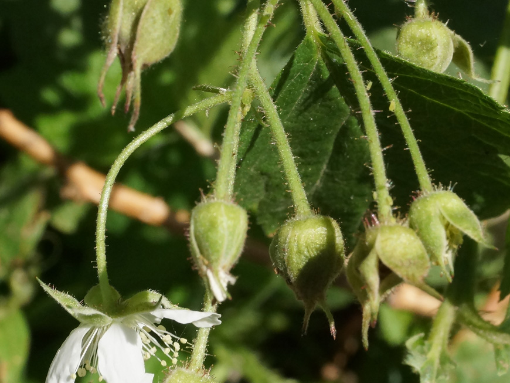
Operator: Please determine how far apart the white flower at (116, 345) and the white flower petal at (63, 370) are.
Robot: 0.3 inches.
